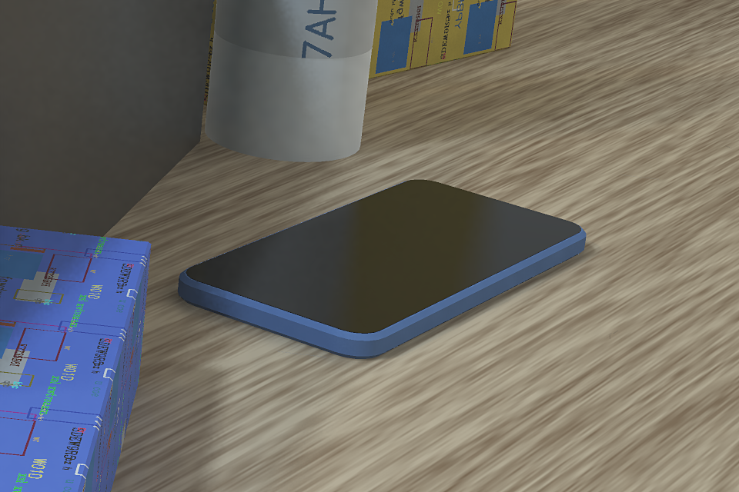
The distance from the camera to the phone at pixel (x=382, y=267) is 74.9cm.
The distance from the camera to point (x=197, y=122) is 87.3cm.
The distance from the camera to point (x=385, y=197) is 81.7cm.
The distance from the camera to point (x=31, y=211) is 68.8cm.
